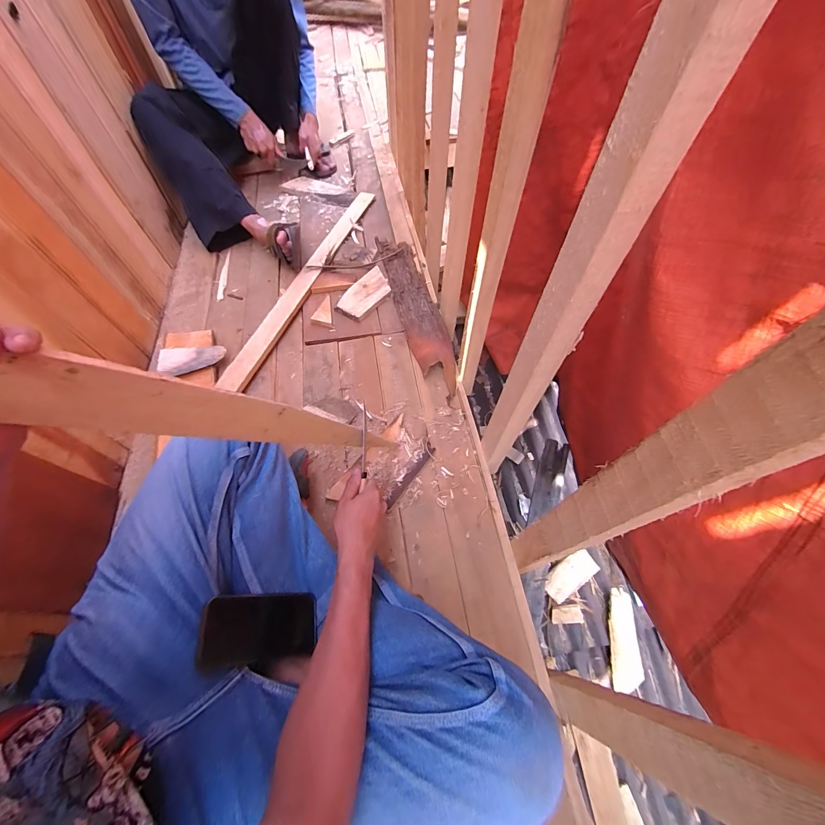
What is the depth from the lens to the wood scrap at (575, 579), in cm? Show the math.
Edge pixels: (547, 595), (592, 557)
Physical size across the view ~ 18.8 cm
Apparent size = sqrt((592 - 547)**2 + (595 - 557)**2) = 59 px
Focal length ~ 350 px
Depth = focal length * physical size / apparent size = 350 * 18.8 / 59 = 111.5 cm
